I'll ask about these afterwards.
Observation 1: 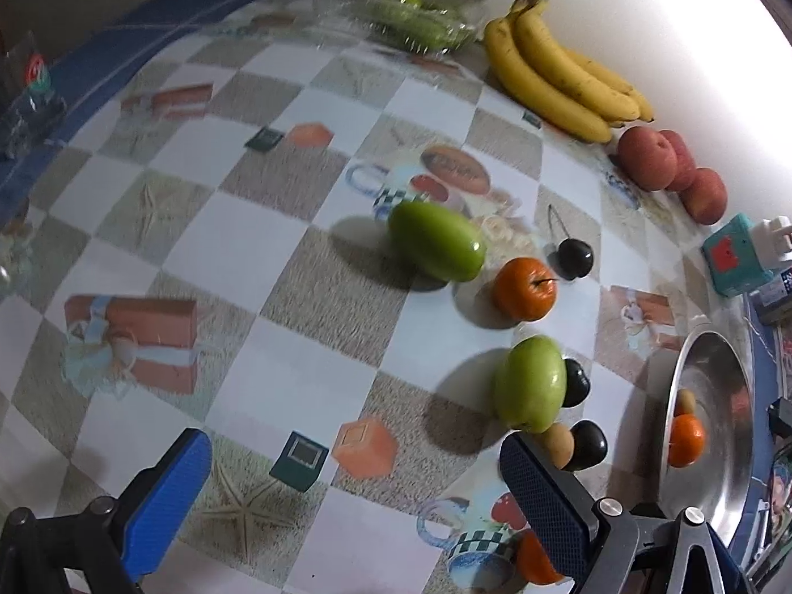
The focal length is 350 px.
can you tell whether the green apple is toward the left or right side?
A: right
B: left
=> A
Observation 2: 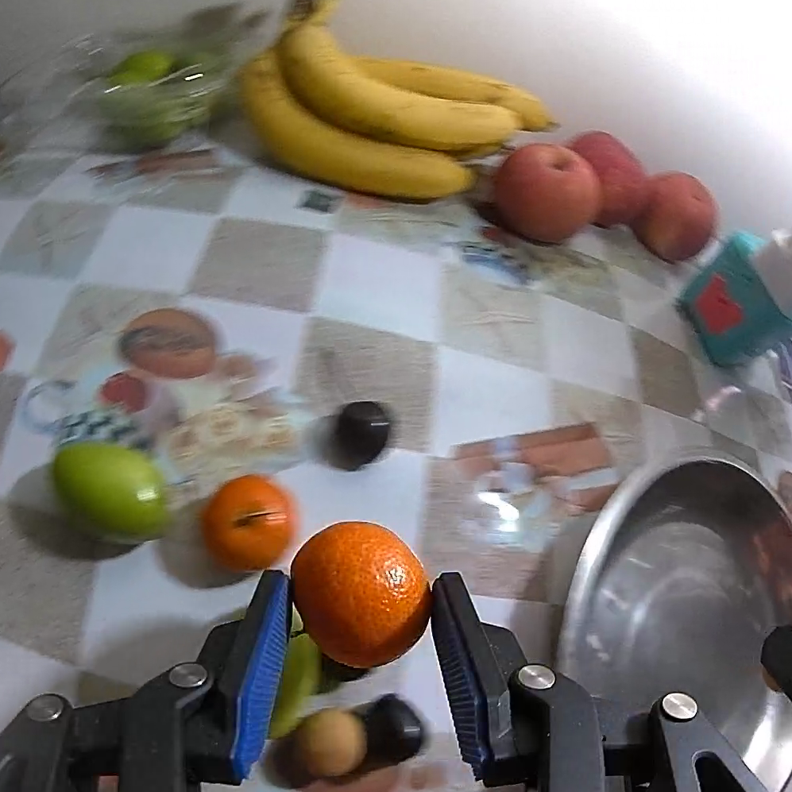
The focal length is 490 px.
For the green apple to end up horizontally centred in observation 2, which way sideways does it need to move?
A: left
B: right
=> B
